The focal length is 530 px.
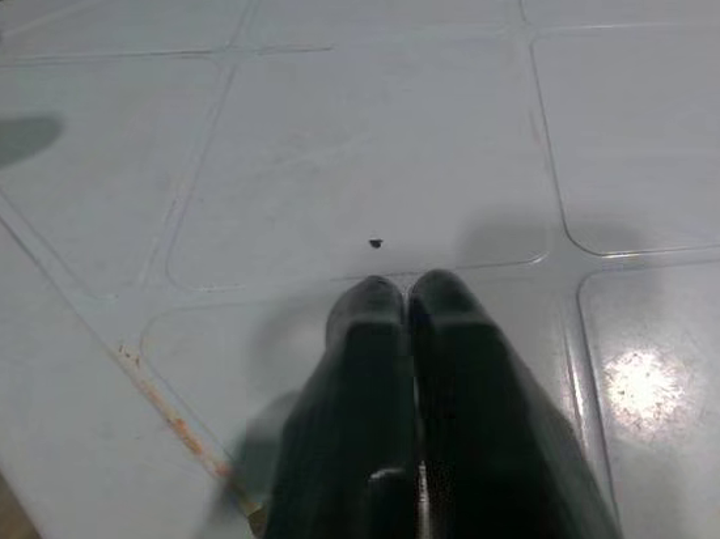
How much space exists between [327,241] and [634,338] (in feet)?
0.245

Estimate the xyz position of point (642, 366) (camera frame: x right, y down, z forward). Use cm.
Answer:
(5.9, 2.0, 10.8)

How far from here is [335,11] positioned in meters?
0.202

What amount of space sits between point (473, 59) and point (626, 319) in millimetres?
110

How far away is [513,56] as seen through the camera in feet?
0.604

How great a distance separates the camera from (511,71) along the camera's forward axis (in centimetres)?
17.8

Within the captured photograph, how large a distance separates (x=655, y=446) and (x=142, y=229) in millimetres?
132

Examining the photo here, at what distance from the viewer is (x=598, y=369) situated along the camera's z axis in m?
0.109

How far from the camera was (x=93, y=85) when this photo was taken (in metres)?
0.190

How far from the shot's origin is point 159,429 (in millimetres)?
108

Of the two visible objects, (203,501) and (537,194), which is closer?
(203,501)

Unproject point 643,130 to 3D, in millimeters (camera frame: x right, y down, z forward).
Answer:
(86, -42, 157)

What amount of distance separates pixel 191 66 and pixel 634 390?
0.176 m

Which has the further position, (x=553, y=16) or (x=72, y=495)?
(x=553, y=16)

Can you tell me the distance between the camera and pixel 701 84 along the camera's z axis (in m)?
0.173

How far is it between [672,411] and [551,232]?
0.050m

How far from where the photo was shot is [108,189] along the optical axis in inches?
6.15

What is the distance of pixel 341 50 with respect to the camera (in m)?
0.191

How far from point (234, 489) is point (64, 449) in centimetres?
3.8

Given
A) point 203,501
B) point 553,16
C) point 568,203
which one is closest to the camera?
point 203,501

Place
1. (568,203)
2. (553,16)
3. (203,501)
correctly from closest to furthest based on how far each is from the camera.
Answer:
(203,501) < (568,203) < (553,16)

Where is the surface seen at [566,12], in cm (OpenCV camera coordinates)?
(8.0, -10.0, 20.2)

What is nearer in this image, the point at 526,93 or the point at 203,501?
the point at 203,501
